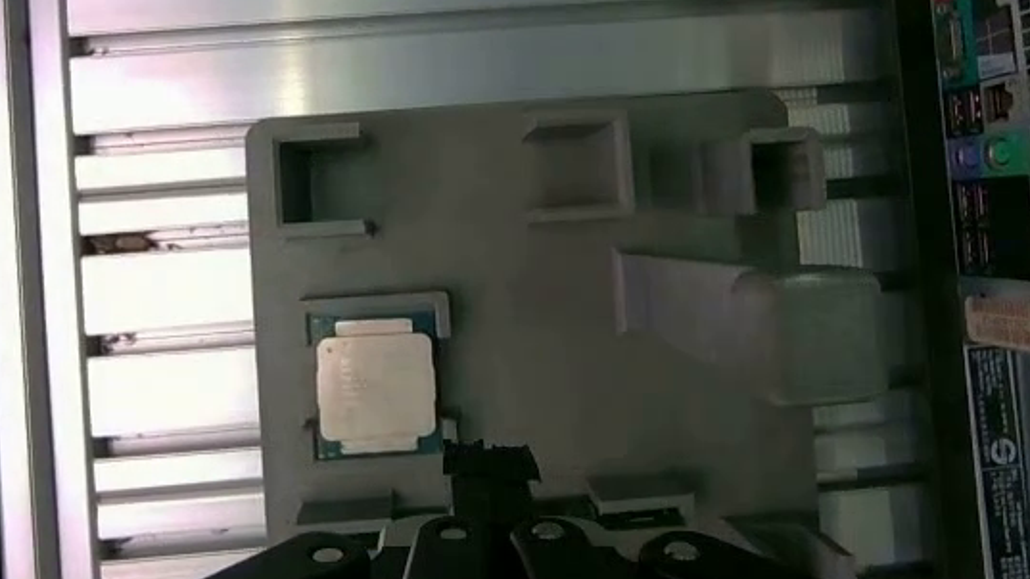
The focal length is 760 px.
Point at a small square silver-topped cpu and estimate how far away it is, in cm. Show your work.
Pixel: (376, 365)
Opposite edges: (372, 320), (379, 450)
Size in the image = √((379 - 372)² + (450 - 320)²) = 130 px
Physical size ≈ 4.8 cm
Distance = focal length · physical size / size in the image = 760 · 4.8 / 130 = 28.1 cm
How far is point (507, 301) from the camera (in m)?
0.30
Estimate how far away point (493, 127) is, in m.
0.30
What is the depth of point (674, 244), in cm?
30.3
